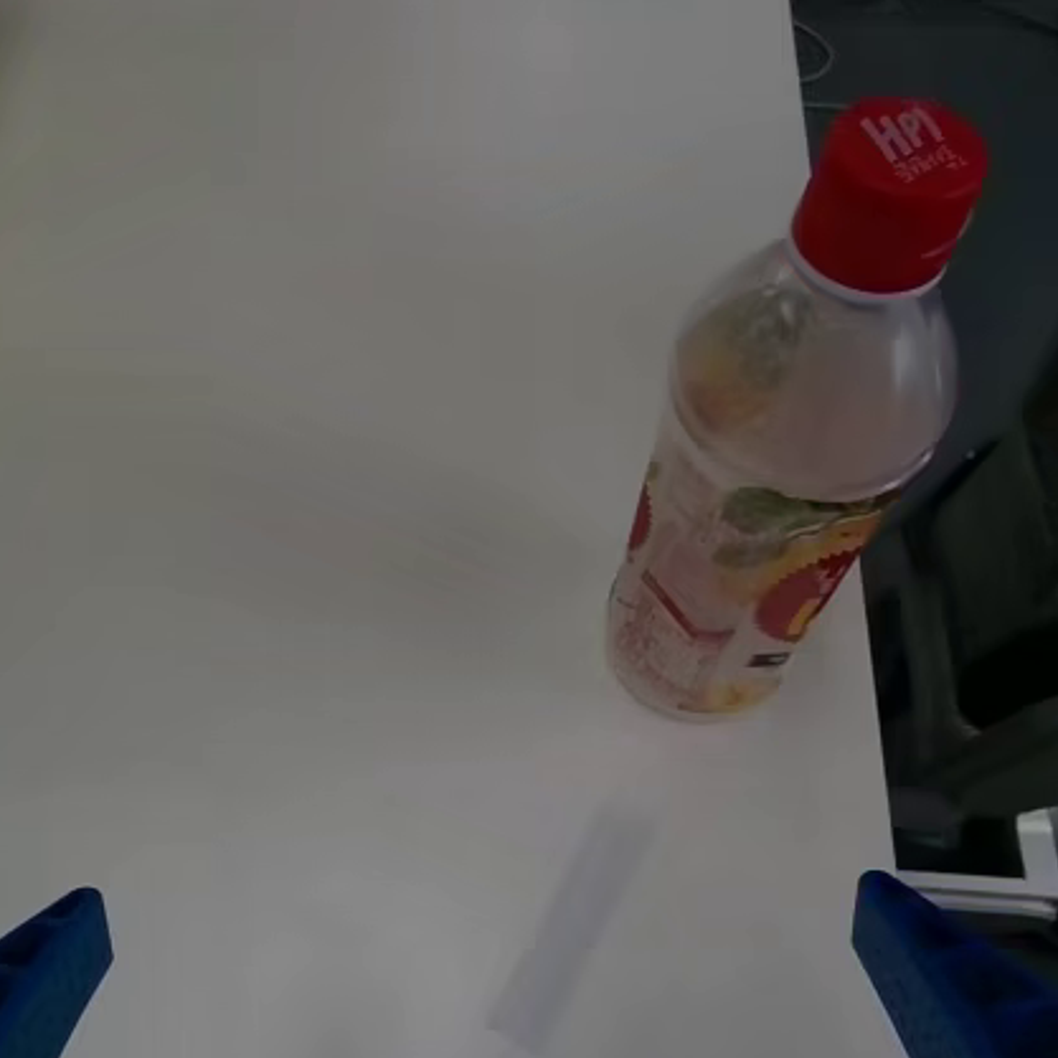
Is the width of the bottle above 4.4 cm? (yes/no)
Yes.

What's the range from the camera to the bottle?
22.7 cm.

